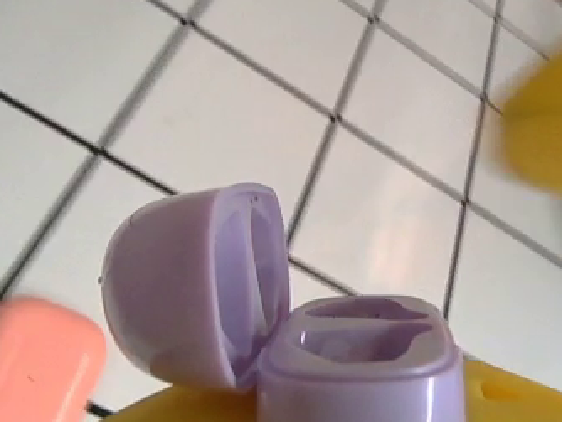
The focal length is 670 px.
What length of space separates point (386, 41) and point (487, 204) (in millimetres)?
130

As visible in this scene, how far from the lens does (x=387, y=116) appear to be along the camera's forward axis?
0.411m

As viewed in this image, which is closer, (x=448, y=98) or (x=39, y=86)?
(x=39, y=86)

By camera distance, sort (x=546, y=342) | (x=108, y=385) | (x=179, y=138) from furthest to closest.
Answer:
(x=546, y=342) > (x=179, y=138) > (x=108, y=385)

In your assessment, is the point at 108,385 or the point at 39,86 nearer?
the point at 108,385

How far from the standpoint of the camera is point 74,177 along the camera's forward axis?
304mm

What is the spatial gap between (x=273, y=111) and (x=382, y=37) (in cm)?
12.0

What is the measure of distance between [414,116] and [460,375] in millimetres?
374

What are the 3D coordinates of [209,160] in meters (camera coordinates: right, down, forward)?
(-0.035, -0.026, 0.339)

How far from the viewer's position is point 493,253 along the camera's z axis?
0.406 m

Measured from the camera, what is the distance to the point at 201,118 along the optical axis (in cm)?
34.8

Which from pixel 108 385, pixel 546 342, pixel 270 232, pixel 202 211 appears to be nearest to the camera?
pixel 202 211

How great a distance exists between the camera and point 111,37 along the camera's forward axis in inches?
13.49

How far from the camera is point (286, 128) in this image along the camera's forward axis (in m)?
0.371

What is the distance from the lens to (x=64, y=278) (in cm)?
28.4

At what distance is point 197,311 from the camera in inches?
2.46

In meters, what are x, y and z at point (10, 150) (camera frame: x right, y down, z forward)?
(-0.114, -0.027, 0.296)

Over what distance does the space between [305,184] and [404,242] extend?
0.067 meters

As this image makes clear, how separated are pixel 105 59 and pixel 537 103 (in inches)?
11.77

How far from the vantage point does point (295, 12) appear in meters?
0.413

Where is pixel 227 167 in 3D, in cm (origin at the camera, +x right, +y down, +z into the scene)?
(-2.6, -2.3, 34.3)

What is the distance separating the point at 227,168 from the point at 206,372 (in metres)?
0.281

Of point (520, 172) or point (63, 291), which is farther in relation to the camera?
point (63, 291)
